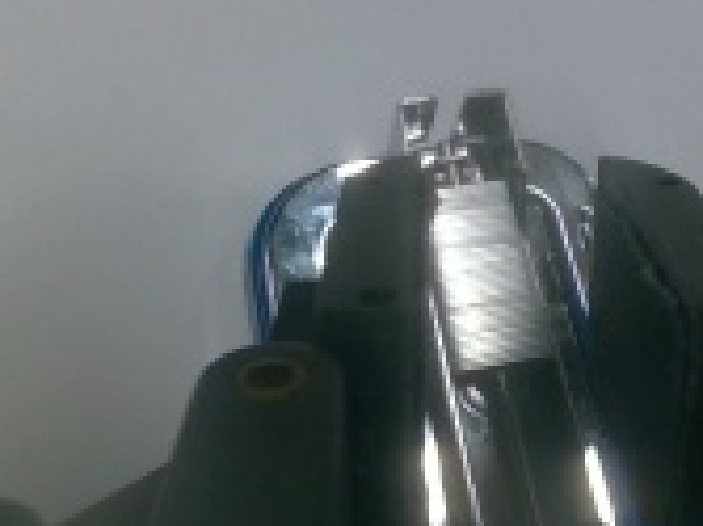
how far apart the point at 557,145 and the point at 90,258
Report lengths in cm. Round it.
8cm
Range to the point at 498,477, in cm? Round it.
9cm
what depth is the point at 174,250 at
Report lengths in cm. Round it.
15cm
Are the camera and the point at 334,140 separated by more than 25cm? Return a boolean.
False
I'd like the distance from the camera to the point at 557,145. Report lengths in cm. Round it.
16cm
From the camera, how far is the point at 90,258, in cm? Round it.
15cm
